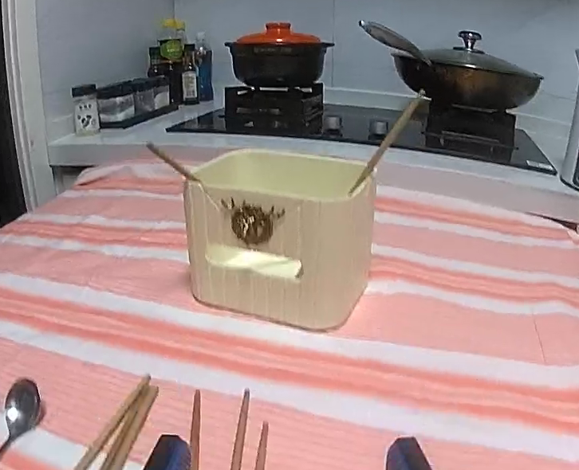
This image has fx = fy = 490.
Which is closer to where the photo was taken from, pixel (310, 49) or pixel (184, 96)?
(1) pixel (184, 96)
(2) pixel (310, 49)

(2) pixel (310, 49)

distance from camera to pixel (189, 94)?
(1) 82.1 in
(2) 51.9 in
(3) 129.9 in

(2) 51.9 in

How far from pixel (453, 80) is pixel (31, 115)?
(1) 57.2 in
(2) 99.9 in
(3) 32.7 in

(3) 32.7 in

